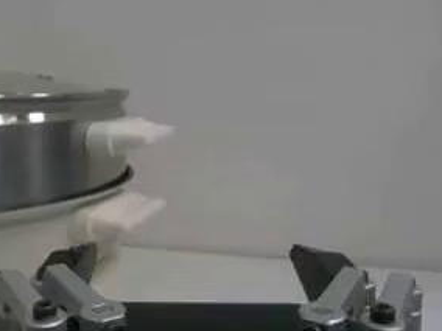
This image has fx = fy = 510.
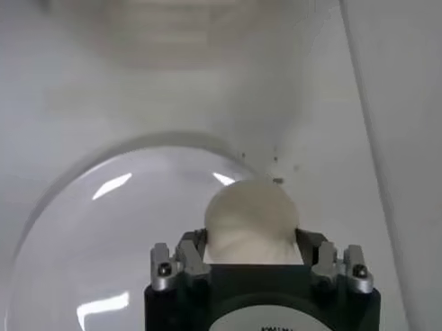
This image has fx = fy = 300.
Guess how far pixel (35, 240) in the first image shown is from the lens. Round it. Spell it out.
thirty-three centimetres
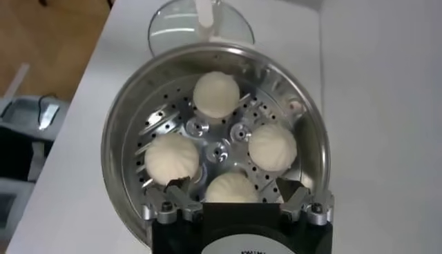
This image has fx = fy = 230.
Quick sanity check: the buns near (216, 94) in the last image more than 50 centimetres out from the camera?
nope
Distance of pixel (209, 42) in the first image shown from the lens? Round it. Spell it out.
sixty-five centimetres
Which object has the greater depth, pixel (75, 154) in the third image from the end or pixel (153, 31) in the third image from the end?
pixel (153, 31) in the third image from the end
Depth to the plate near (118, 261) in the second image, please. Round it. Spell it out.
thirty-four centimetres
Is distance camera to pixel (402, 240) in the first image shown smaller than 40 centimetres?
nope
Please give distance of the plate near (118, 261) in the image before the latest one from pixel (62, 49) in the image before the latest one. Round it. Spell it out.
twenty-seven centimetres
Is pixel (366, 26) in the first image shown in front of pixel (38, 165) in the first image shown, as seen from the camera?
nope
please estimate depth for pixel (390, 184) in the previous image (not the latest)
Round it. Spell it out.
forty centimetres
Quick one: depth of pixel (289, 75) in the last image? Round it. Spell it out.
thirty-four centimetres
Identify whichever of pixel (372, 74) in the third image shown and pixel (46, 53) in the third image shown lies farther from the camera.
pixel (46, 53) in the third image shown
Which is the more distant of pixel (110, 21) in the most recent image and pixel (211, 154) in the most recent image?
pixel (110, 21) in the most recent image
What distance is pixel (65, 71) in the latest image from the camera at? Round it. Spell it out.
one hundred twenty-nine centimetres
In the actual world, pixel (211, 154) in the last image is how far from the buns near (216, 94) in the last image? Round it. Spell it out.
nine centimetres
